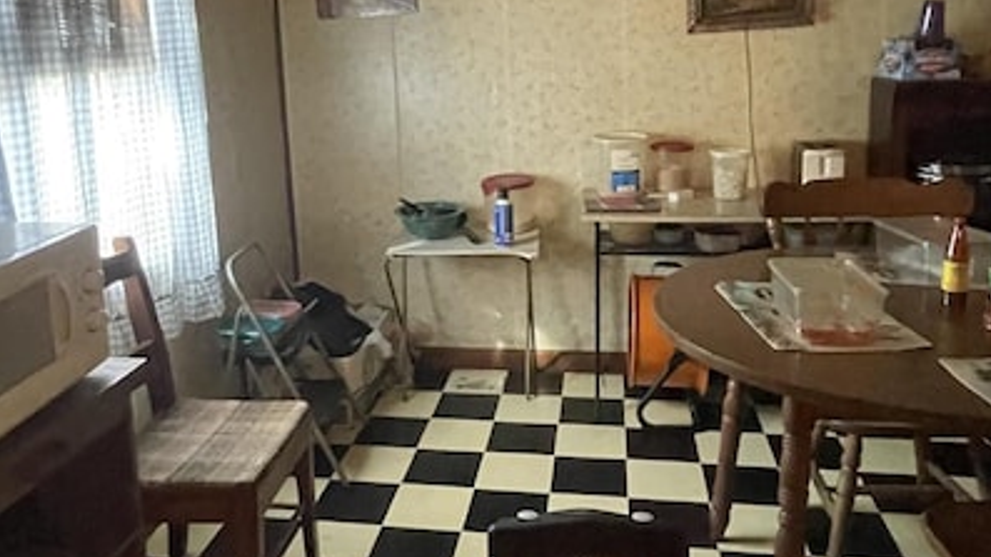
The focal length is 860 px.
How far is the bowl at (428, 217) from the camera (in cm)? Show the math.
Edges: (396, 214), (468, 216)
True size ≈ 27.0 cm
Apparent size = √((468 − 396)² + (216 − 214)²) = 72 px
Distance = focal length × true size ÷ apparent size = 860 × 27.0 ÷ 72 = 322.5 cm
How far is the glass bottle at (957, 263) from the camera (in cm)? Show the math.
Edges: (955, 219), (955, 308)
True size ≈ 17.3 cm
Apparent size = 308 − 219 = 89 px
Distance = focal length × true size ÷ apparent size = 860 × 17.3 ÷ 89 = 167.2 cm
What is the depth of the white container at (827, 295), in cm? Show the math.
Edges: (773, 300), (885, 300)
True size ≈ 21.5 cm
Apparent size = 885 − 773 = 112 px
Distance = focal length × true size ÷ apparent size = 860 × 21.5 ÷ 112 = 165.1 cm
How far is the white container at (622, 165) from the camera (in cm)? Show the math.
Edges: (622, 133), (622, 205)
True size ≈ 26.7 cm
Apparent size = 205 − 133 = 72 px
Distance = focal length × true size ÷ apparent size = 860 × 26.7 ÷ 72 = 318.9 cm
